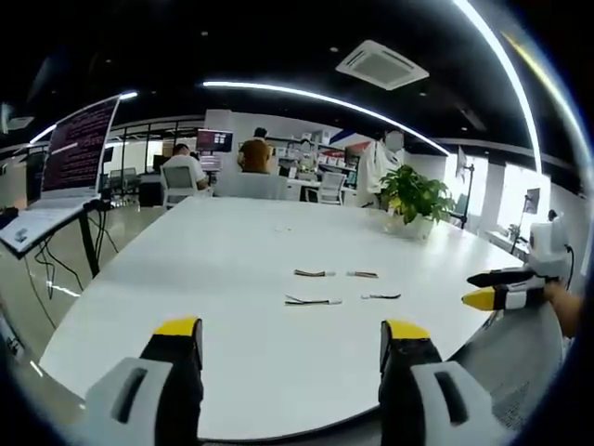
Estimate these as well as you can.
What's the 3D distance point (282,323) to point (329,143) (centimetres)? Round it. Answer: Around 630 centimetres.
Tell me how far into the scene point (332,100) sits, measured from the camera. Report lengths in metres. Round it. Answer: Roughly 3.63 metres.
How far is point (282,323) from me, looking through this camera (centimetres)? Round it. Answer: The camera is 27 centimetres from point (282,323).
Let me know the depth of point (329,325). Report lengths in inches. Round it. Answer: Around 11 inches.
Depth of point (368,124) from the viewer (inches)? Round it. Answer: It's about 198 inches away.
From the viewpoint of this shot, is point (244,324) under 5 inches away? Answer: No
